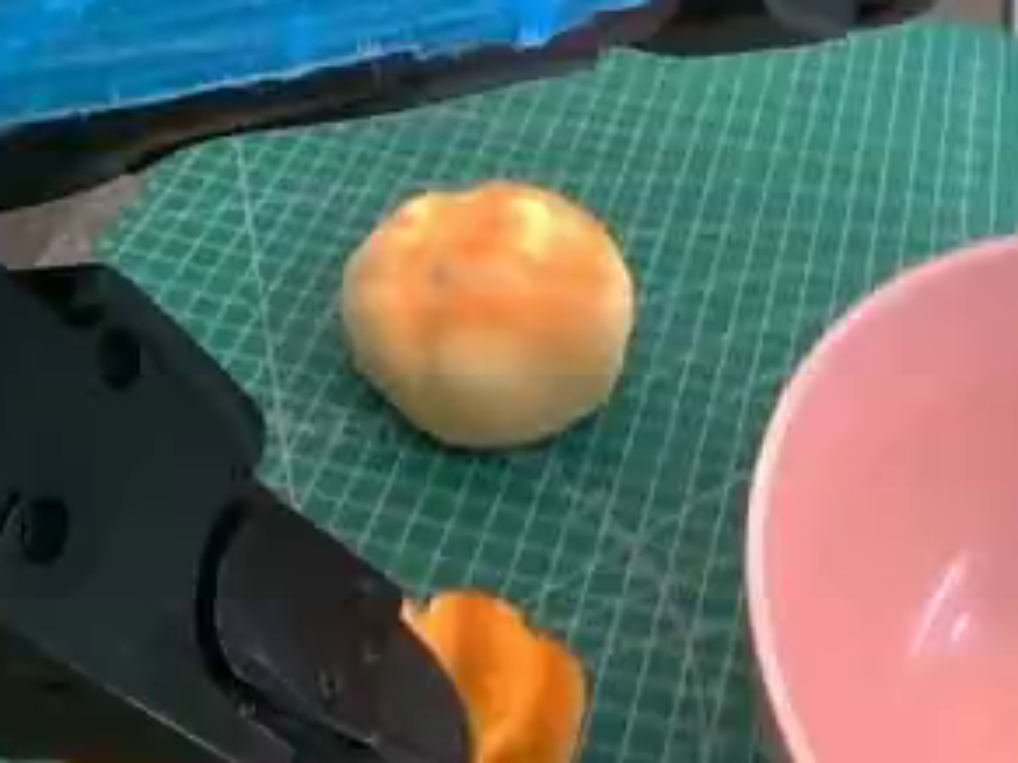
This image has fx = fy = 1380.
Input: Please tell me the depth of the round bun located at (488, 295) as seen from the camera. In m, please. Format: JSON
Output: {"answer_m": 0.350}
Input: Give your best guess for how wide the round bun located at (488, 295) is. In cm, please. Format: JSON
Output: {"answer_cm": 7.5}
